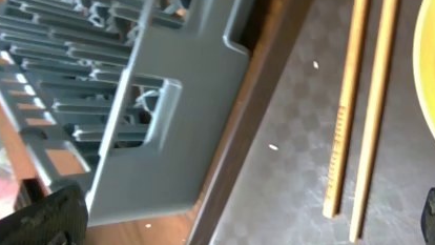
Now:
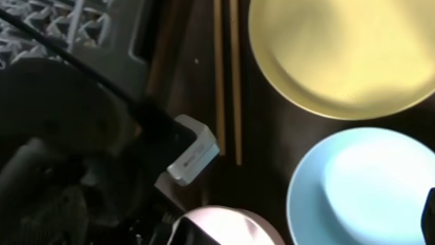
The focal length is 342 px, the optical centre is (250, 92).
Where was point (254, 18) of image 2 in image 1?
[428, 16]
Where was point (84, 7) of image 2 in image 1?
out of view
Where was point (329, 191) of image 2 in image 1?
out of view
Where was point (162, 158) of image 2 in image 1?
moved
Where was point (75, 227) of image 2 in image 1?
on the gripper
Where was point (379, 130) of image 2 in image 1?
out of view
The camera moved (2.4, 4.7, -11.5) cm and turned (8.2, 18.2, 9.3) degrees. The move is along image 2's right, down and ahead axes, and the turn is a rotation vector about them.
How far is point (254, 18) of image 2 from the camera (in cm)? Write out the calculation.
Match in image 1: (428, 16)
Lens distortion: small
Corrected for the turn = (428, 16) rotated by (-8.2, -18.2, -9.3) degrees = (295, 55)
Shift in x = 295 - 254 = 41 px
Pixels from centre = 295 - 250 = 45 px
Depth = (focal length × move right - pixels from centre × move ahead) / shift = (342 × 2.4 - 45 × (-11.5)) / 41 = (820.8 - (-517.5)) / 41 = 1338.3 / 41 = 32.6 cm
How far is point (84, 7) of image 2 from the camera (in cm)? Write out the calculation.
Match in image 1: out of view, so can't triangulate
Depth by eye ≈ 30.4 cm
